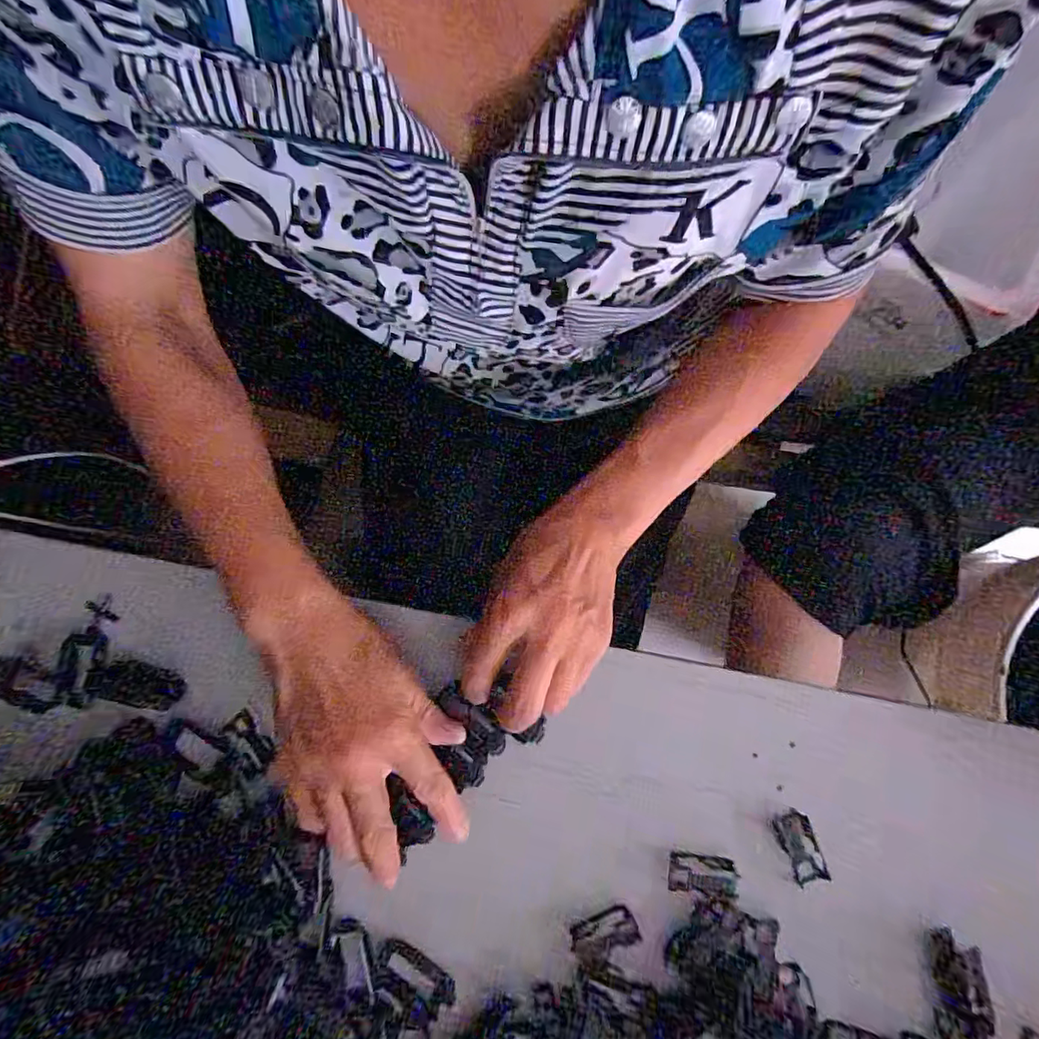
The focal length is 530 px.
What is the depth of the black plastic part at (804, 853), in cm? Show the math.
Endpoints: (784, 809), (812, 882)
Real size ~ 4.6 cm
Size in pixels = sqrt((812 - 784)**2 + (882 - 809)**2) = 78 px
Distance = focal length * real size / size in pixels = 530 * 4.6 / 78 = 31.3 cm
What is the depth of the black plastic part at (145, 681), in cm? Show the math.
Endpoints: (99, 672), (184, 696)
Real size ~ 5.7 cm
Size in pixels = sqrt((184 - 99)**2 + (696 - 672)**2) = 88 px
Distance = focal length * real size / size in pixels = 530 * 5.7 / 88 = 34.3 cm
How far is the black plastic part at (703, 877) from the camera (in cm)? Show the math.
Endpoints: (667, 868), (739, 879)
Real size ~ 4.3 cm
Size in pixels = sqrt((739 - 667)**2 + (879 - 868)**2) = 73 px
Distance = focal length * real size / size in pixels = 530 * 4.3 / 73 = 31.2 cm
